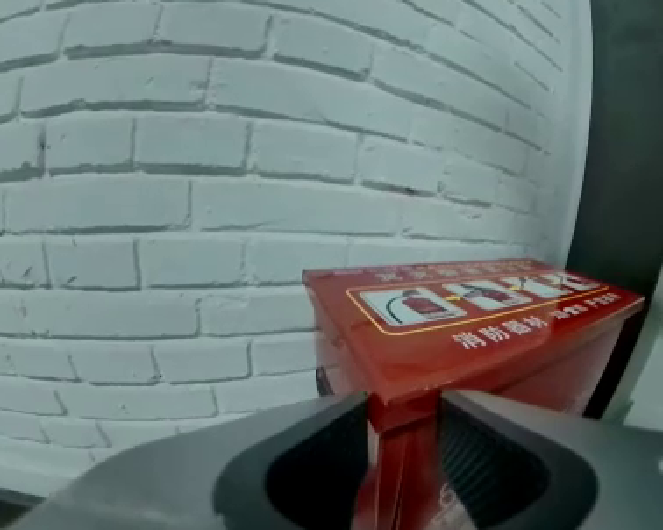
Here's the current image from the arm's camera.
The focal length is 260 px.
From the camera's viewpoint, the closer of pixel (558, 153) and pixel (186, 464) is pixel (186, 464).
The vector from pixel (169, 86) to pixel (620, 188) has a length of 70 centimetres.
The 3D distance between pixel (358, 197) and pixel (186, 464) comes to 30 centimetres.
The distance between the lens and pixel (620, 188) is 30 centimetres.
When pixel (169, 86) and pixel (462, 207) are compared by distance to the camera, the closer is pixel (169, 86).
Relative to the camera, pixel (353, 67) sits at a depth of 26 centimetres.
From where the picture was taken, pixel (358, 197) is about 32 centimetres away.
